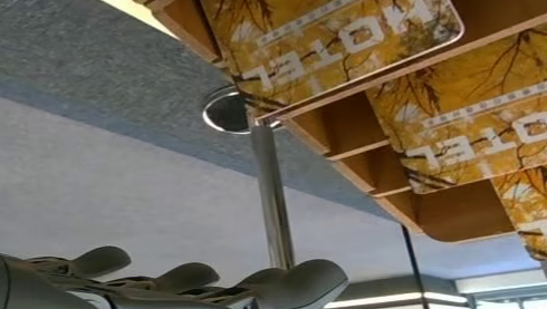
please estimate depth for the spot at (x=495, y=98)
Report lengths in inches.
6.2 in.
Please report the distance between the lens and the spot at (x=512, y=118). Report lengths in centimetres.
15.5 cm.
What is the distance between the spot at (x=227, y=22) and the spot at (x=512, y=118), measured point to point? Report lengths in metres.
0.087 m.
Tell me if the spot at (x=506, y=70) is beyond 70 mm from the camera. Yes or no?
Yes.
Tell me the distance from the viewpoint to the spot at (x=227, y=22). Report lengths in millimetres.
143 mm.
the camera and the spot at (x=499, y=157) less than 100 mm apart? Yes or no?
No.
